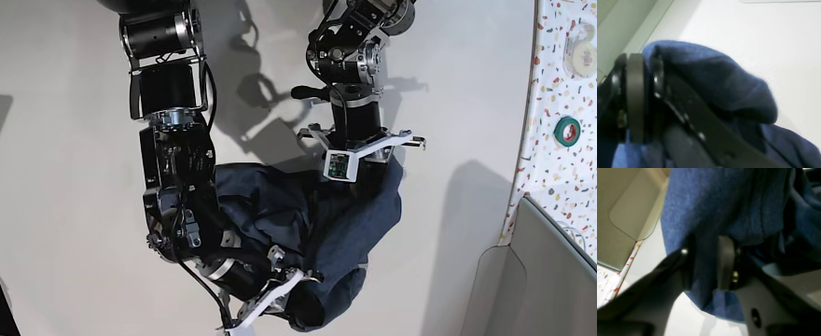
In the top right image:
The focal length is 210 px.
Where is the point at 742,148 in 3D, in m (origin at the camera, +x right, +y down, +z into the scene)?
(0.009, 0.018, 0.065)

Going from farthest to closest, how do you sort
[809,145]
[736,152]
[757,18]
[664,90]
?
[757,18], [809,145], [664,90], [736,152]

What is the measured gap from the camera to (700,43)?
0.442 m

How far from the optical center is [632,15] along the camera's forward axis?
493 mm

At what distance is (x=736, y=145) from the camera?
0.215 feet

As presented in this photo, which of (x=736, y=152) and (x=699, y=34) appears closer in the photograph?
(x=736, y=152)

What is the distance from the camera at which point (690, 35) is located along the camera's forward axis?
465 millimetres

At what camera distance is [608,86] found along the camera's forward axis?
0.083 meters

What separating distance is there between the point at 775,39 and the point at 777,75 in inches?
2.80

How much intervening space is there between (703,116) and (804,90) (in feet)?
0.947

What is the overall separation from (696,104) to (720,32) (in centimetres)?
37.6

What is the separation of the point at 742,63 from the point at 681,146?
1.055 ft

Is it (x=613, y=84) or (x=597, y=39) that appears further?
(x=597, y=39)

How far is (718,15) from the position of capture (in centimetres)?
46.6

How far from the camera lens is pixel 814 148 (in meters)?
0.279

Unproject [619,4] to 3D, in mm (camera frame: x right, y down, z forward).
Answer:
(-205, -186, 455)

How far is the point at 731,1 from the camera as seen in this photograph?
0.476 metres

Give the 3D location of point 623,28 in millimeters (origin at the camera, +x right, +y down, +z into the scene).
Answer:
(-205, -136, 480)

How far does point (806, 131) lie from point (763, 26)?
196mm

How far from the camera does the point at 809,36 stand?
376mm

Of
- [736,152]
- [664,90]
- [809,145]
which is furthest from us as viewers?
[809,145]

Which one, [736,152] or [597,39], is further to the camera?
[597,39]
